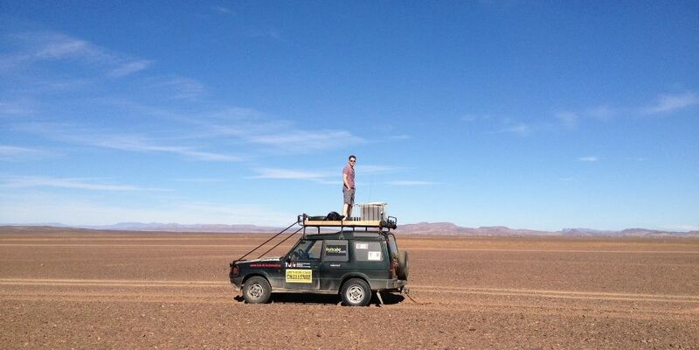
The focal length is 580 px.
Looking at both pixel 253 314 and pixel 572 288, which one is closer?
pixel 253 314

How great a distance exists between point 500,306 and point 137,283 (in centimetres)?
1244

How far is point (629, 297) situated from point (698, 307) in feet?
7.43

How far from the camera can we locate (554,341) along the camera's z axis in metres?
10.4

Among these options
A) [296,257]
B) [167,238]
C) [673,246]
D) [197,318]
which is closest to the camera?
[197,318]

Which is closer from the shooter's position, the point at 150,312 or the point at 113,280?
the point at 150,312

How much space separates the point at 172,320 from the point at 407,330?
4758mm

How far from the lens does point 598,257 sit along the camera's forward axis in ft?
122

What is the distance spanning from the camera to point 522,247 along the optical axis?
5116cm

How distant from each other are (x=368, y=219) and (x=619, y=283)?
1218 cm

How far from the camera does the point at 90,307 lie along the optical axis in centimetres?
1341

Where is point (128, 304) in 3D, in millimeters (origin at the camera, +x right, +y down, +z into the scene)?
(-5335, 3125, 14031)

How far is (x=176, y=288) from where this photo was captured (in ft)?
60.4

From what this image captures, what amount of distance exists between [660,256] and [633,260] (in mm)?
5291

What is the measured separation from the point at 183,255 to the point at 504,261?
62.8 ft

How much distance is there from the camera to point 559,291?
18.9 metres

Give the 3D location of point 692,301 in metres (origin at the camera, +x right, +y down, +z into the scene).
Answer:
(9.92, 3.65, 16.86)

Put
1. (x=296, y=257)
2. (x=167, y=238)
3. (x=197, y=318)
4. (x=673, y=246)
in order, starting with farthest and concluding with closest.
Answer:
1. (x=167, y=238)
2. (x=673, y=246)
3. (x=296, y=257)
4. (x=197, y=318)

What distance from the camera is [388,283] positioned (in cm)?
1409

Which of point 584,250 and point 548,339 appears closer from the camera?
point 548,339

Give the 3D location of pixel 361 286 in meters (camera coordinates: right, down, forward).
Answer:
(0.29, 2.72, 14.24)

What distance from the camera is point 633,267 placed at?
29344 millimetres

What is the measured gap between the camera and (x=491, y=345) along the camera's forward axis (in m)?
10.0
